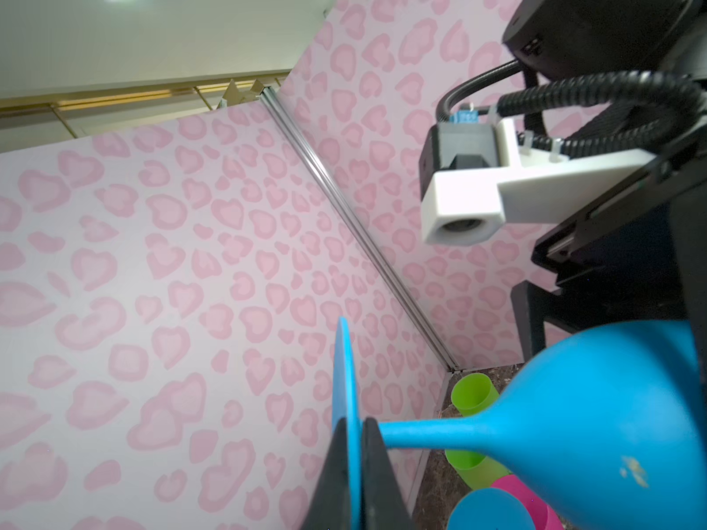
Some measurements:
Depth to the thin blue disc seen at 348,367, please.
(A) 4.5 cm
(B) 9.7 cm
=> (B)
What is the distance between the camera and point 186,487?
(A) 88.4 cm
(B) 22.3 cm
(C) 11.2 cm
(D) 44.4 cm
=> (D)
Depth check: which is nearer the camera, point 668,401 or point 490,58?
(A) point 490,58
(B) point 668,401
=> (B)
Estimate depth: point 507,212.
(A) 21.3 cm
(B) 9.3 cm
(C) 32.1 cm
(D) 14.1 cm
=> (D)
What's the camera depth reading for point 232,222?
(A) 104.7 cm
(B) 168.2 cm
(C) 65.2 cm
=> (C)
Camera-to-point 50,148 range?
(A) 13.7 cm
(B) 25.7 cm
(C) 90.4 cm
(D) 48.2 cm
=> (D)
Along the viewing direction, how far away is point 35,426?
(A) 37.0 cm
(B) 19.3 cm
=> (A)
